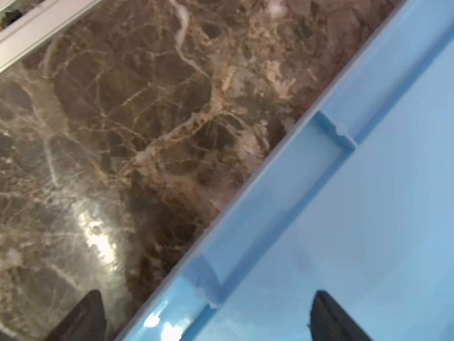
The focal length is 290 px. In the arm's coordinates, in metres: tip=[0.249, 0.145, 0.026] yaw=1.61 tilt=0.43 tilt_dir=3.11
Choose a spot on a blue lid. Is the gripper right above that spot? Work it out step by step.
Blue lid: at (448, 176)
Spot straight below the gripper: (201, 288)
Offset right in the image ≈ 0.096 m
Offset up in the image ≈ 0.038 m
Image right, in the arm's axes = (cos(yaw), sin(yaw)) = (cos(1.61), sin(1.61)) = (-0.039, 0.999)
Image up, in the arm's axes = (-sin(yaw), cos(yaw)) = (-0.999, -0.039)
Move = offset right * image right + offset up * image up = 0.096 * (-0.039, 0.999) + 0.038 * (-0.999, -0.039) = (-0.042, 0.094) m
New position = tip + move = (0.249, 0.145) + (-0.042, 0.094) = (0.207, 0.239) m
Distance to move = sqrt((-0.042)^2 + 0.094^2) = 0.103 m
Lined up (within 0.02 m)? 0.103 >= 0.02, so no
